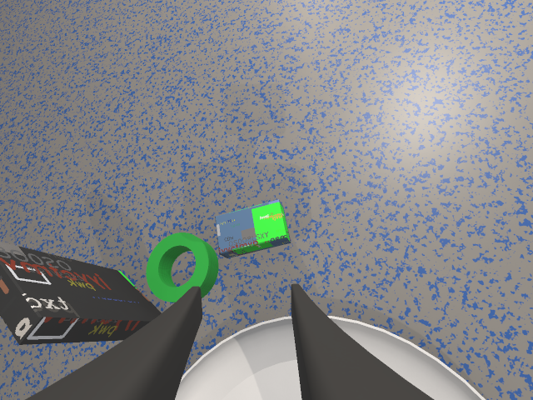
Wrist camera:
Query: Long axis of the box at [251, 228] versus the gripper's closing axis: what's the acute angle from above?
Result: 9 deg.
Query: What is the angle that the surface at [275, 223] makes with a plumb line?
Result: 90 deg.
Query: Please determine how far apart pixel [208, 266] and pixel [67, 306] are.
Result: 93 mm.
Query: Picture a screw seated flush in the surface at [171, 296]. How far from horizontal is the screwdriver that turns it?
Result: 90 deg.
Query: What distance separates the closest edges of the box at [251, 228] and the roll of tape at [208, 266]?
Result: 8 mm.
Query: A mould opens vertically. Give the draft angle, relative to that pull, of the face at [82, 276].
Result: 0 deg.
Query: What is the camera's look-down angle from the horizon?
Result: 63 deg.
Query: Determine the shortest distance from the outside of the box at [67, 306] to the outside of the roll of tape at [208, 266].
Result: 12 mm.
